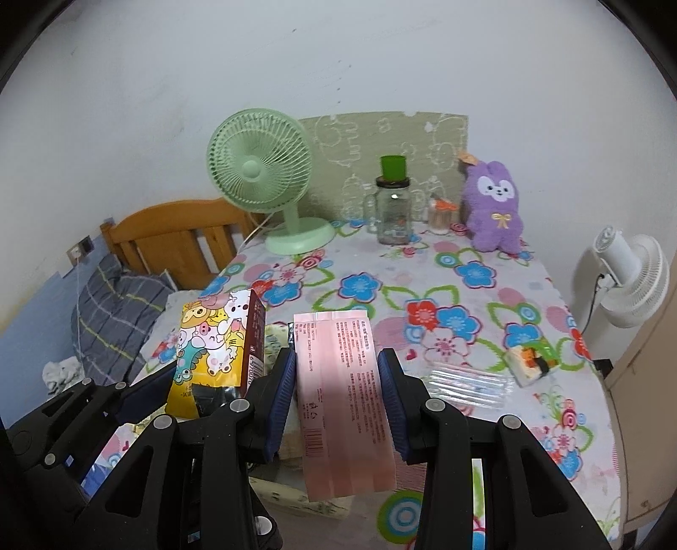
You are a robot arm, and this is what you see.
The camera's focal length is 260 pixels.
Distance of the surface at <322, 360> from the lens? I'd say 12.0 centimetres.
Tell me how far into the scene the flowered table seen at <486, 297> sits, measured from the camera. It's about 38.5 centimetres away.
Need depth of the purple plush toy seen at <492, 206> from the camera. Maybe 46.1 centimetres.
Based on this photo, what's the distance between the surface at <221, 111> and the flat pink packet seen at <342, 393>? About 76.9 centimetres, straight-line.
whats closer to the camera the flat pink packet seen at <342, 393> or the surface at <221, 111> The flat pink packet seen at <342, 393>.
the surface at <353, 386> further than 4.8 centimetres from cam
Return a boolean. True
